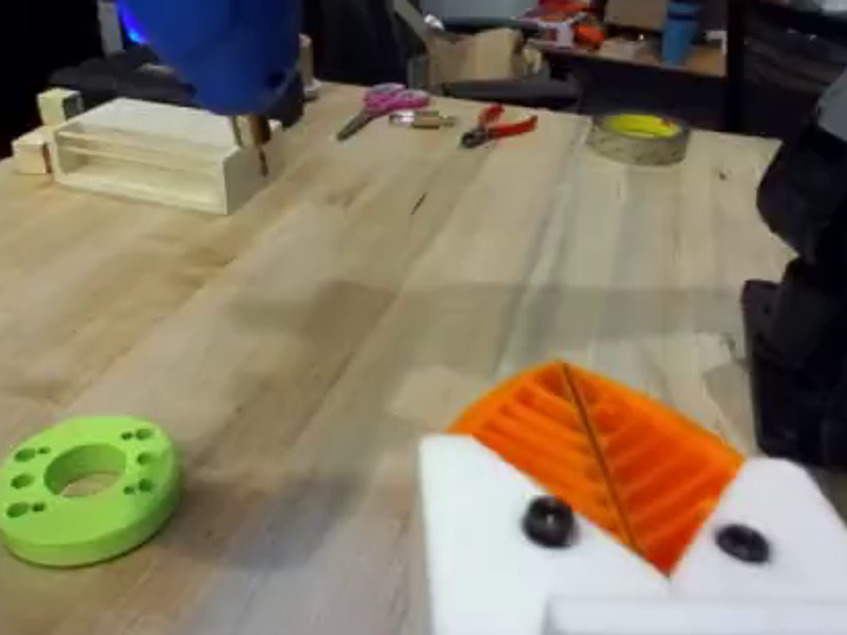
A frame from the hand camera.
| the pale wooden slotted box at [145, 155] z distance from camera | 68 cm |
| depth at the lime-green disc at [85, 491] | 37 cm |
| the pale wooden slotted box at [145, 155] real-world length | 20 cm |
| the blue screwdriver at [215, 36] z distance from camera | 20 cm |
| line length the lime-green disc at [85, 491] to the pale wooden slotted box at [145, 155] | 39 cm |
